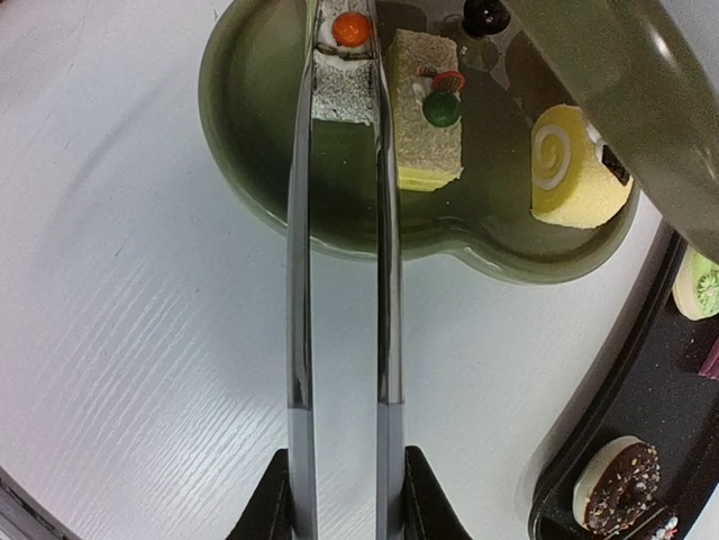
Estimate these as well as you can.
What distance is the spot at (425,224) from the camera at? Answer in a sentence.
The depth is 170 mm.
What distance is the spot at (76,363) from the camera at? Answer in a sentence.
I'd estimate 150 mm.
What's the camera depth reading for the spot at (235,459)? Answer in a sentence.
That's 163 mm.
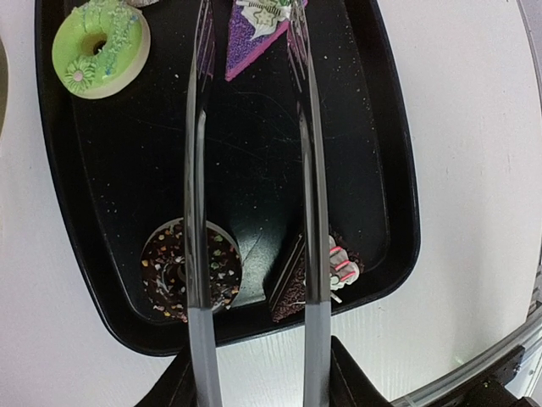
What distance is the spot at (29,343) from the camera at? Answer in a sentence.
The depth is 189 mm.
What distance is the spot at (177,37) from the camera at? Answer in a sentence.
I'd estimate 172 mm.
What's the camera depth reading for the spot at (465,113)? Answer in a sentence.
That's 214 mm.
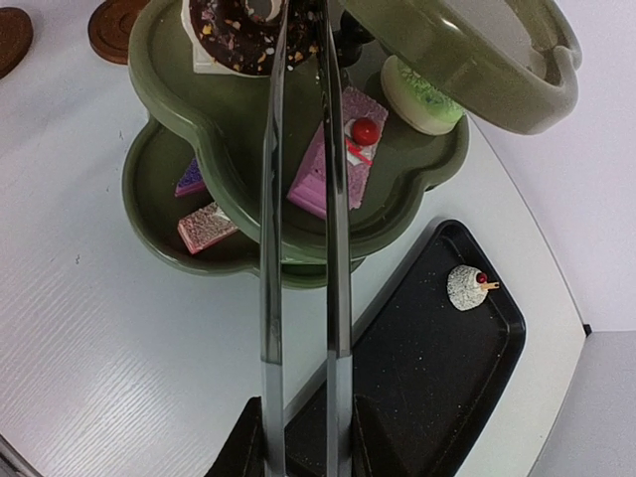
What distance is the spot at (84,370) from the camera at? Answer in a sentence.
The depth is 227 mm.
What distance is the spot at (129,463) from the camera at? Answer in a sentence.
I'd estimate 224 mm.
What's the camera depth reading for the spot at (82,24)? Answer in a sentence.
That's 264 mm.
